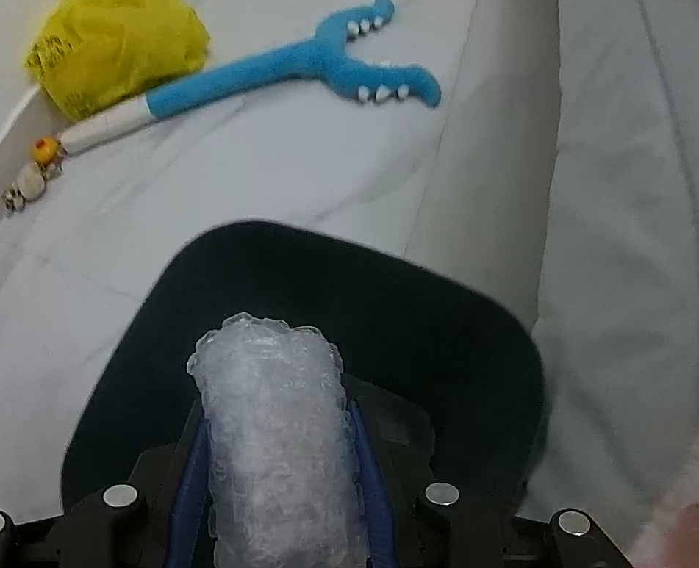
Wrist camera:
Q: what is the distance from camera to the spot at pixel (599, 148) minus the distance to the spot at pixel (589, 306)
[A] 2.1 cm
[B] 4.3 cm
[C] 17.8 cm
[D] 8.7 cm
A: [B]
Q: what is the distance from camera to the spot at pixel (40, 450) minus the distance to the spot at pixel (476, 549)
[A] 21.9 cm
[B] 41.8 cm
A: [B]
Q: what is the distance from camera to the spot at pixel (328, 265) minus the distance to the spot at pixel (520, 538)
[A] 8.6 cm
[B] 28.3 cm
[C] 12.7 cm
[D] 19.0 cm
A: [D]
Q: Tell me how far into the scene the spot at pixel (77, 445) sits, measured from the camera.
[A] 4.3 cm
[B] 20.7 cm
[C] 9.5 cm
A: [B]
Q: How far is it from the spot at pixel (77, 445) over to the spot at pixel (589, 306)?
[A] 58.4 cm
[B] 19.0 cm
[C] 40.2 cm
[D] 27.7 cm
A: [D]
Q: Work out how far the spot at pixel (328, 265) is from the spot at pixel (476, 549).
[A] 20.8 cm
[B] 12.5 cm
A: [A]
